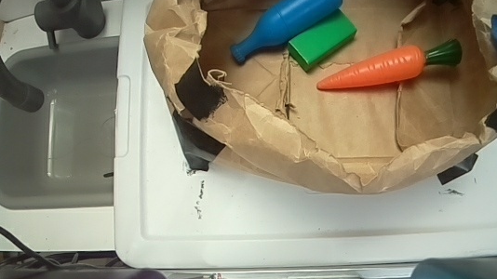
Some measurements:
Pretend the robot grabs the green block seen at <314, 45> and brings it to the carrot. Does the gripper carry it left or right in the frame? right
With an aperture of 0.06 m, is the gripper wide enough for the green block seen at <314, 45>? yes
